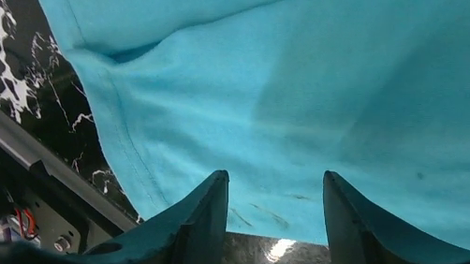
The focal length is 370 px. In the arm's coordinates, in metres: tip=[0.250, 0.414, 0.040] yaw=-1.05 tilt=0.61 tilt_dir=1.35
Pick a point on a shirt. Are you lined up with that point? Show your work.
Shirt: at (303, 43)
Spot straight below the gripper: (302, 148)
Gap right in the image ~ 0.000 m
Gap up in the image ~ 0.051 m
Image right, in the arm's axes = (cos(yaw), sin(yaw)) = (cos(-1.05), sin(-1.05)) = (0.498, -0.867)
Image up, in the arm's axes = (-sin(yaw), cos(yaw)) = (0.867, 0.498)
Move = gap right * image right + gap up * image up = 0.000 * (0.498, -0.867) + 0.051 * (0.867, 0.498) = (0.044, 0.025) m
New position = tip + move = (0.250, 0.414) + (0.044, 0.025) = (0.294, 0.439) m
Length of the move = sqrt(0.044**2 + 0.025**2) = 0.051 m
Lined up (within 0.02 m)? 0.051 >= 0.02, so no
